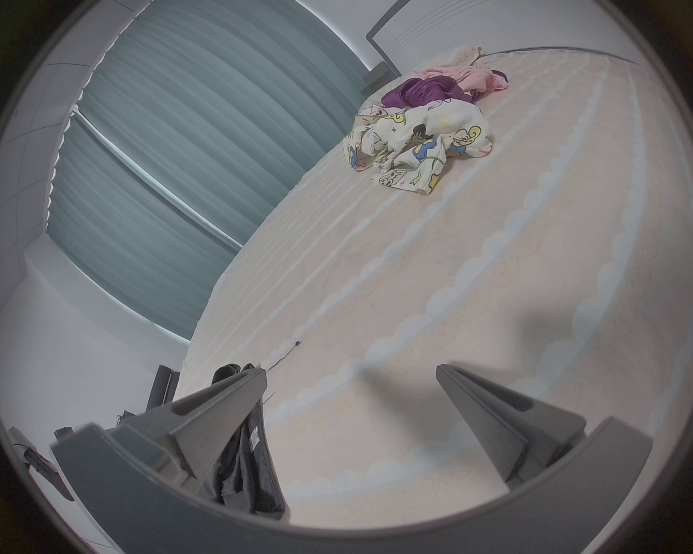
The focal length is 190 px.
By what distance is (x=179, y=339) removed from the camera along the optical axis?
1.765 meters

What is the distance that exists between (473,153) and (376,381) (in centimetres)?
25.0

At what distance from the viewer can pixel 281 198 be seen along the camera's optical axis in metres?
1.384

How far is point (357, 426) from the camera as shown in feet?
0.354

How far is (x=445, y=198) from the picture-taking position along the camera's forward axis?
0.554ft

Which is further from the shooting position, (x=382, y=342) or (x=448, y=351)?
(x=382, y=342)

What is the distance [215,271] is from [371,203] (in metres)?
1.817

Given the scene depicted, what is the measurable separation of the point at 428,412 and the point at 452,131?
11.23 inches

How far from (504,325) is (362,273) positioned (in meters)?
0.135

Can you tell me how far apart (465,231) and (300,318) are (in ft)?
0.652

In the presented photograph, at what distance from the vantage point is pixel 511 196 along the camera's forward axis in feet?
0.381

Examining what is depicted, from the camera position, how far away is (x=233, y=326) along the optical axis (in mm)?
410

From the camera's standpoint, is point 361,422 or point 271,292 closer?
point 361,422

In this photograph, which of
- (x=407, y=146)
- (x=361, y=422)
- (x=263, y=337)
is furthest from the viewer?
(x=263, y=337)

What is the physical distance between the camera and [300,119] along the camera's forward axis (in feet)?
3.628

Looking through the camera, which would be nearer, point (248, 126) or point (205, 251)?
point (248, 126)

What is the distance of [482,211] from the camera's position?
0.131m

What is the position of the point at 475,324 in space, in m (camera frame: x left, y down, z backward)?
(-0.078, 0.029, -0.097)

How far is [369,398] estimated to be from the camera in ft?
0.380

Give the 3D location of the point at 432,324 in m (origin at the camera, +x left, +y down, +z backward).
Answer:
(-0.058, 0.032, -0.117)

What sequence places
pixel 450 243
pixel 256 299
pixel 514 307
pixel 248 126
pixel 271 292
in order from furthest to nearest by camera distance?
pixel 248 126 > pixel 256 299 > pixel 271 292 > pixel 450 243 > pixel 514 307

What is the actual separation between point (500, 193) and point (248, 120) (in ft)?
5.246

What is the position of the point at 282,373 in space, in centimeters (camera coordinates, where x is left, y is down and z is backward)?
(7.2, 10.9, -19.2)
